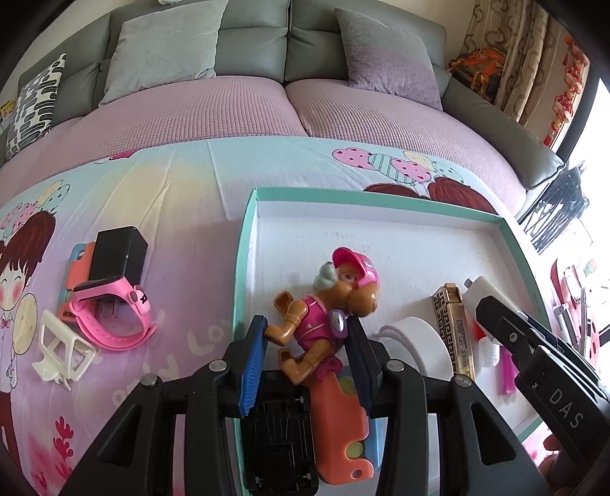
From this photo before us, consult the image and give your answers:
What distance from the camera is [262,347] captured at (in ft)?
0.331

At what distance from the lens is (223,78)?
0.505m

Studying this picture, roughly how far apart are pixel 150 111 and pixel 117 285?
1.477ft

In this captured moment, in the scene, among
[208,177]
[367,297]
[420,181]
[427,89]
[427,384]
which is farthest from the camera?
[427,89]

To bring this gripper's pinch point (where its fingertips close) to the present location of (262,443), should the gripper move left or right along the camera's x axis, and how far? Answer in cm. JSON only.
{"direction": "left", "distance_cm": 1.9}

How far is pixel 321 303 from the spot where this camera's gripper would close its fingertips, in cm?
2.1

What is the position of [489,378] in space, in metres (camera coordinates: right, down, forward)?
(0.153, 0.095, 0.130)

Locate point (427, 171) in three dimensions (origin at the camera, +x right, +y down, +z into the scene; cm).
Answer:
(17.9, -13.2, 28.6)

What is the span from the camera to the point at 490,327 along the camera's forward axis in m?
0.105

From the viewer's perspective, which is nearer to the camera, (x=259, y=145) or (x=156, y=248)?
(x=156, y=248)

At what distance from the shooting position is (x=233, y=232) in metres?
0.179

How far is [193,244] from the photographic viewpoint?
0.168 m

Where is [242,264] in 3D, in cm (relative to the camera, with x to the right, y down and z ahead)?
(-3.6, 0.1, 13.7)

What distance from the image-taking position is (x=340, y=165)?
25.3 cm

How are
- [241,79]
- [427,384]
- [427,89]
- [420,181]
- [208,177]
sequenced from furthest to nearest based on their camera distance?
[427,89] → [241,79] → [420,181] → [208,177] → [427,384]

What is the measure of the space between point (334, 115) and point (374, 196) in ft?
1.047

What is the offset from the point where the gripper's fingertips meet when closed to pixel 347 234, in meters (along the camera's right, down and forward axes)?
(0.036, -0.058, 0.057)

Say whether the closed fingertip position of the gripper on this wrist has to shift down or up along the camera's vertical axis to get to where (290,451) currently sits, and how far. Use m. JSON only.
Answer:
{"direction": "down", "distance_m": 0.053}

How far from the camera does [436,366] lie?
0.091 m

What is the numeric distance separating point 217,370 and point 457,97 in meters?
1.209

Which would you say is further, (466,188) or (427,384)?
(466,188)

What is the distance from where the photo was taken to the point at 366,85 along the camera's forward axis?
21.58 inches

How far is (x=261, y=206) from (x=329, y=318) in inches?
4.16

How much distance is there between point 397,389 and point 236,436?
0.074 m

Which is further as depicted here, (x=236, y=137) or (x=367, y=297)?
(x=236, y=137)

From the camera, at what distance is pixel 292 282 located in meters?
0.159

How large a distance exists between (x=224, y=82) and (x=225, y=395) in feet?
2.248
